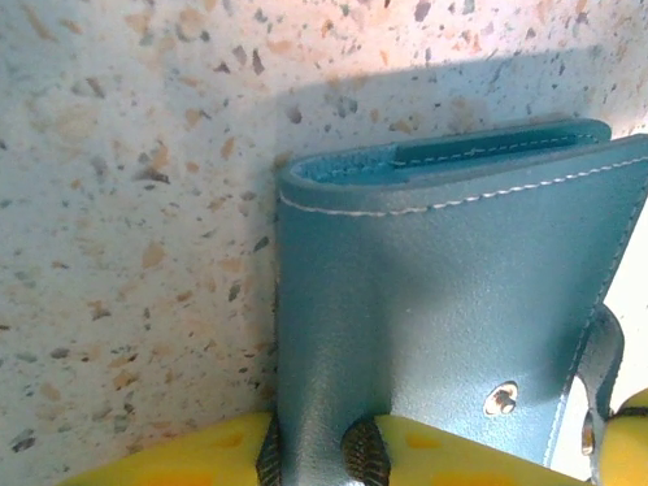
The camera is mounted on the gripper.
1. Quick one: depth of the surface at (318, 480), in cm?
Roughly 9 centimetres.
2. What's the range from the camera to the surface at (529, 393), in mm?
Roughly 110 millimetres.
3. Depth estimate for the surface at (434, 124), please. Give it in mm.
Roughly 86 millimetres.
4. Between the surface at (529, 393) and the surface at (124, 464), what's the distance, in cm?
Roughly 8 centimetres.
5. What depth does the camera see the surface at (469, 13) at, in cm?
Roughly 8 centimetres.
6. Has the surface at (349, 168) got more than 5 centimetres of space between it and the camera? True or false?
True.
